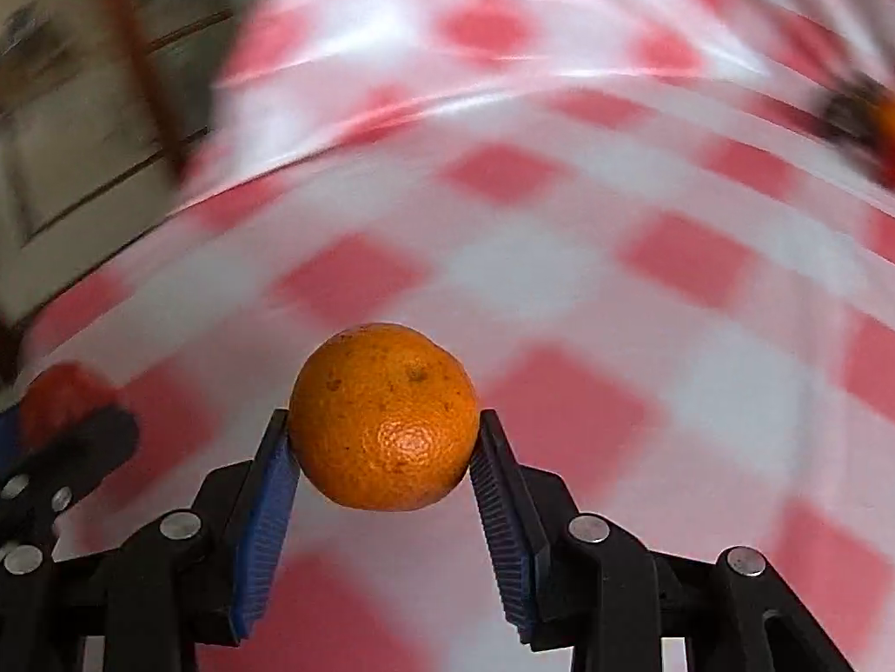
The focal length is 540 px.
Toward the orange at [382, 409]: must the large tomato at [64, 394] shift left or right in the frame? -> right
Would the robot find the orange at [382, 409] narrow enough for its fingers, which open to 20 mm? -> no
